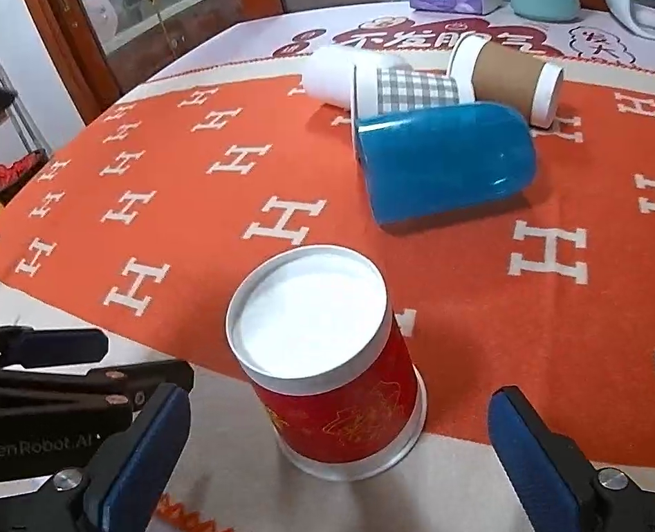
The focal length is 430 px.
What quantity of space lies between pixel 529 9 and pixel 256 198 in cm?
56.0

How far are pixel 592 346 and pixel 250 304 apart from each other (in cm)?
16.7

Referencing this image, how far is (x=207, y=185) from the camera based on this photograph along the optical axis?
0.367m

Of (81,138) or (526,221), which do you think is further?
(81,138)

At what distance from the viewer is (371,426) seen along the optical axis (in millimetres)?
149

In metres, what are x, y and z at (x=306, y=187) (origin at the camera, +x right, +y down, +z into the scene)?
(-0.016, -0.061, 0.327)

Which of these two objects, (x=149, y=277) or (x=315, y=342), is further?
(x=149, y=277)

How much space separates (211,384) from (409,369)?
0.381 feet

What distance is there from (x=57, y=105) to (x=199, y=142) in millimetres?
1342

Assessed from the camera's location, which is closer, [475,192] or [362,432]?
[362,432]

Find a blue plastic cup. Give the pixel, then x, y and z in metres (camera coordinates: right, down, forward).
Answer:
[442, 163], at (0.067, -0.060, 0.237)

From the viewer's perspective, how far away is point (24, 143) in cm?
134.0

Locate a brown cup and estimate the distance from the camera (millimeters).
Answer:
(511, 73), 291 millimeters

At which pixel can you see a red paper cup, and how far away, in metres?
(335,367), 0.123 metres

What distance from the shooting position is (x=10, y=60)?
116.5cm

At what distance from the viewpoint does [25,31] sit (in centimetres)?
110.9

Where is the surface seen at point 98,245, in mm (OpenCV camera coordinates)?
(-210, -21, 348)

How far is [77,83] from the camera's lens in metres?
1.164

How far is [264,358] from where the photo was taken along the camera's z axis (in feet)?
0.434

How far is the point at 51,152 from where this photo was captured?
1443 mm
